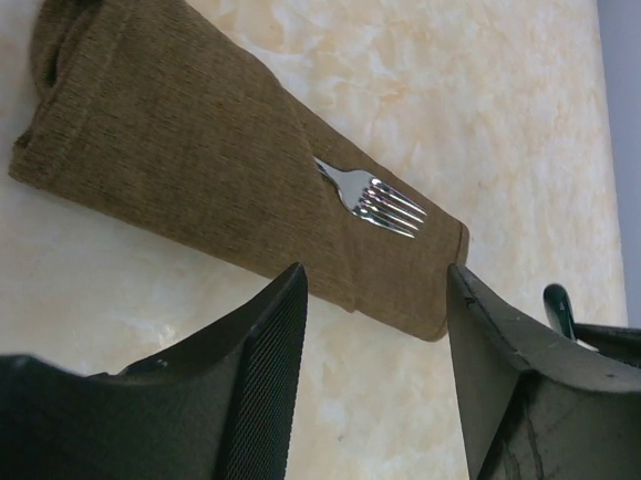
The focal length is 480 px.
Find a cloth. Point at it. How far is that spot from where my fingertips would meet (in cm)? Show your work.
Where the fingertips would meet: pixel (377, 276), depth ≈ 14.9 cm
Cloth: pixel (172, 139), depth ≈ 17.5 cm
Ahead = object depth - fingertip depth = 17.5 - 14.9 = 2.6 cm
Right of the fingertips ≈ -7.5 cm
Down from the fingertips ≈ -4.7 cm
Total distance = sqrt(ahead^2 + right^2 + down^2) = sqrt(2.6^2 + (-7.5)^2 + (-4.7)^2) = 9.2 cm
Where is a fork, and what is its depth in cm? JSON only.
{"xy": [378, 204], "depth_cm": 26.1}
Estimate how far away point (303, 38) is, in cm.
25.1
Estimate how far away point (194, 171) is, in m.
0.18
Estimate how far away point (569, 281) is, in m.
0.57
